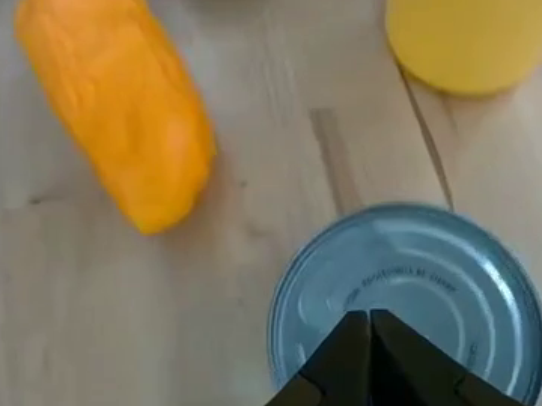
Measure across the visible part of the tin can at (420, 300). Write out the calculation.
Physical size ≈ 8.4 cm
Endpoints: (275, 290), (541, 309)
Size in pixels = sqrt((541 - 275)^2 + (309 - 290)^2) = 267 px
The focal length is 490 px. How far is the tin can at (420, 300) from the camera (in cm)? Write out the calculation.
Distance = focal length * physical size / size in pixels = 490 * 8.4 / 267 = 15.4 cm
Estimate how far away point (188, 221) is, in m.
0.196
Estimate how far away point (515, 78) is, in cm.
20.2
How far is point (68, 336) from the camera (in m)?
0.184
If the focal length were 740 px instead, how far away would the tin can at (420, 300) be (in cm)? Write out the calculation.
Distance = focal length * physical size / size in pixels = 740 * 8.4 / 267 = 23.3 cm
